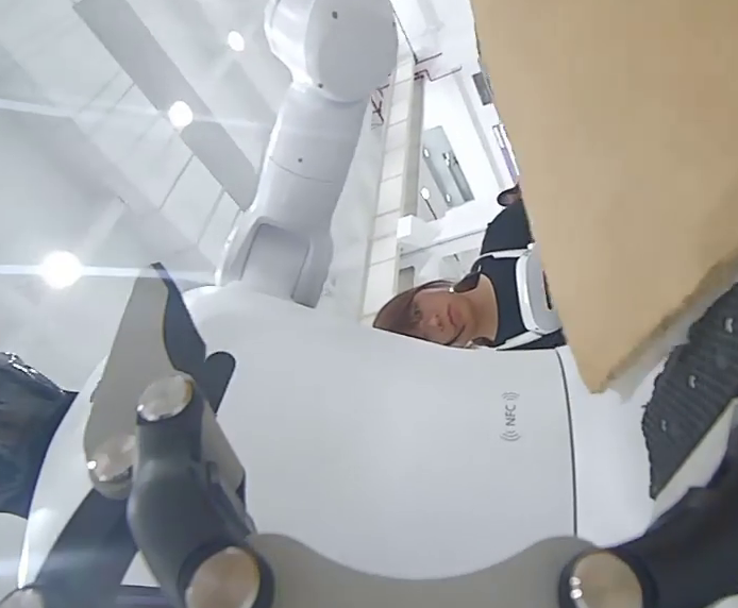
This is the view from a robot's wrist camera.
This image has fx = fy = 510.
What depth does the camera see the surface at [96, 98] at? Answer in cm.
470.6
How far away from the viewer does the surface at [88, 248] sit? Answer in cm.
470.7
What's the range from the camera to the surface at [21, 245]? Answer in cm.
430.6
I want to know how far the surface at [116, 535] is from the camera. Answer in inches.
3.4
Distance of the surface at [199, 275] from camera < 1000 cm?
yes
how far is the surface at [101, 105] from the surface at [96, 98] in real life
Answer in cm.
7.6
